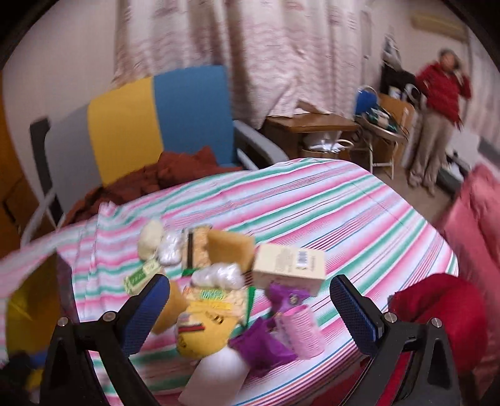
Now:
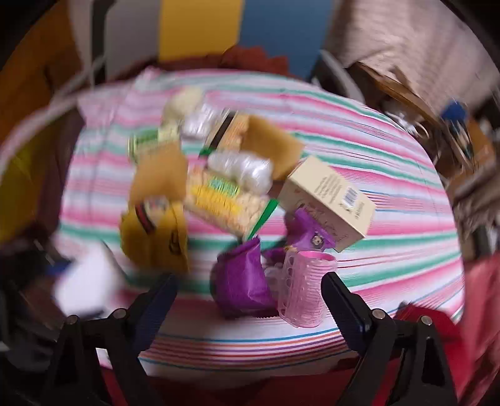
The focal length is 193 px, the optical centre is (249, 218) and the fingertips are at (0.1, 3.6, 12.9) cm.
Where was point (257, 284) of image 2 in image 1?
[275, 345]
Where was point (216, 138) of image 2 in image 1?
[188, 258]
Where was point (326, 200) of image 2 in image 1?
[286, 271]
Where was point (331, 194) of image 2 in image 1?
[287, 264]
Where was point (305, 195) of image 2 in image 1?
[270, 275]
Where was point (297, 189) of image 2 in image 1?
[263, 274]
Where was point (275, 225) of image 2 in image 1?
[261, 303]
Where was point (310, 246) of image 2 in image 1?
[290, 306]
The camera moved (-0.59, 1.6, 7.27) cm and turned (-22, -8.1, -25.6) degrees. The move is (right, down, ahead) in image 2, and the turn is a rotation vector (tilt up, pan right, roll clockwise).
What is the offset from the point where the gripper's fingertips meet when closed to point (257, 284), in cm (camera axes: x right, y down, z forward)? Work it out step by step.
In image 1: (275, 345)
Lens distortion: too large to triangulate
Depth ≈ 14.2 cm
Right of the camera = (x − centre x) × depth ÷ focal length = (257 − 249) × 14.2 ÷ 193 = 0.6 cm
Down from the camera = (y − centre y) × depth ÷ focal length = (284 − 218) × 14.2 ÷ 193 = 4.9 cm
From the fingertips = (right, down, depth) − fingertips = (0.6, 4.9, 14.2) − (0.1, 3.6, 12.9) = (0.5, 1.3, 1.3) cm
Would closing now pinch that exact spot? maybe
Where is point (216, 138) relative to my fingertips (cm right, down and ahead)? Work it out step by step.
In image 1: (188, 258)
Lens distortion: too large to triangulate
Depth ≈ 23.2 cm
Right of the camera ≈ -4.3 cm
Down from the camera ≈ -10.4 cm
From the fingertips = (right, down, depth) − fingertips = (-4.3, -10.4, 23.2) − (0.1, 3.6, 12.9) = (-4.4, -14.0, 10.3) cm
Would closing now pinch that exact spot? no
